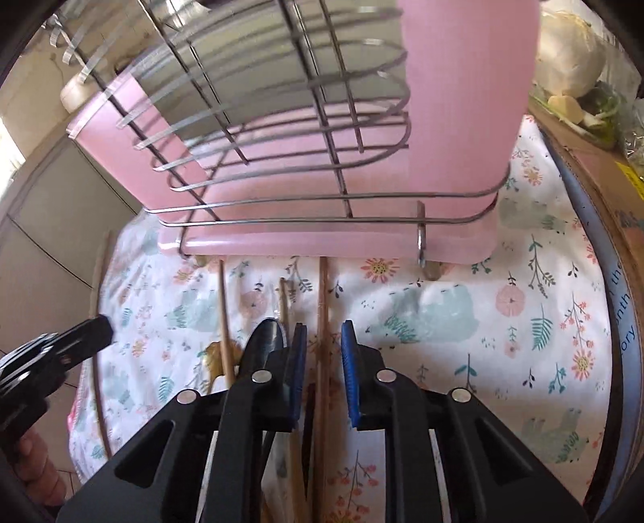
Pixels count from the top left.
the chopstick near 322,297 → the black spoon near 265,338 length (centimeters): 4.3
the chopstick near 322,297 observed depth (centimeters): 15.3
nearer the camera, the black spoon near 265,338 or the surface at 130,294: black spoon near 265,338
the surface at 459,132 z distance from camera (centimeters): 7.5
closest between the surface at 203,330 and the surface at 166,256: surface at 203,330
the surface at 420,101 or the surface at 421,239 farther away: surface at 421,239
